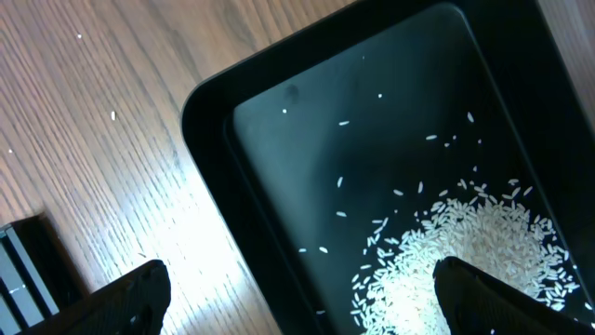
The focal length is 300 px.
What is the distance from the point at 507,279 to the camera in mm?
192

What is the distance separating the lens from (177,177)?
0.667ft

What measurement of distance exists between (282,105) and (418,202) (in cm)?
10.6

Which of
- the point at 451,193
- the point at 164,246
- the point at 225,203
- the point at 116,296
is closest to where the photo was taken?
the point at 116,296

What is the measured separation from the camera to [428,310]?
19.8 cm

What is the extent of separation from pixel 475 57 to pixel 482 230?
10.7cm

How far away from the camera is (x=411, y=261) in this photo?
0.195 m

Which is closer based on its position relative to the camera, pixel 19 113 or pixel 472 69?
pixel 472 69

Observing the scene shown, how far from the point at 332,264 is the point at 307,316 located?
4.0 centimetres

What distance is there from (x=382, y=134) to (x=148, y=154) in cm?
15.5

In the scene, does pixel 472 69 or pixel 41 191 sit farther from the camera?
pixel 41 191

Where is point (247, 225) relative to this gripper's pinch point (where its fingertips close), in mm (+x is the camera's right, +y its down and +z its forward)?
(-30, 1, 87)

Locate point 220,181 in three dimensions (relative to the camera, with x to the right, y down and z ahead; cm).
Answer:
(-4.5, 0.8, 17.4)

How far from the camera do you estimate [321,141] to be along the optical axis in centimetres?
19.2

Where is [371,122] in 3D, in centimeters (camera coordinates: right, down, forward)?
(4.5, -2.9, 18.9)

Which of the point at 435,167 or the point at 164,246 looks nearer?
the point at 435,167

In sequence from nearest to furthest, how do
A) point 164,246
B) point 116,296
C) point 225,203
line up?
point 116,296 < point 225,203 < point 164,246

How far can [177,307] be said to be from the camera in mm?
214

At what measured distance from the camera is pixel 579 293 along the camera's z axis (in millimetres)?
190

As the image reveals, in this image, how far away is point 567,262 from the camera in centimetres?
18.9

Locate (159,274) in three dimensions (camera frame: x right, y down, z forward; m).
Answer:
(-0.042, 0.032, 0.091)

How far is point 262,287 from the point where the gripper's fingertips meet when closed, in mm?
81

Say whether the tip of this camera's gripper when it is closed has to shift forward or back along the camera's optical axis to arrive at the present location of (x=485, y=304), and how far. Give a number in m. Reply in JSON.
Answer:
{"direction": "back", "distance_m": 0.028}

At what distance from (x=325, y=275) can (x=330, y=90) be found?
0.396 feet

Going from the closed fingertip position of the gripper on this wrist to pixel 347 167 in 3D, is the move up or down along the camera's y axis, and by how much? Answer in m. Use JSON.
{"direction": "up", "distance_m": 0.034}

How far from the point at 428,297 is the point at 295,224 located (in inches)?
3.91

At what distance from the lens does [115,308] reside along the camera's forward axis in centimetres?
7.1
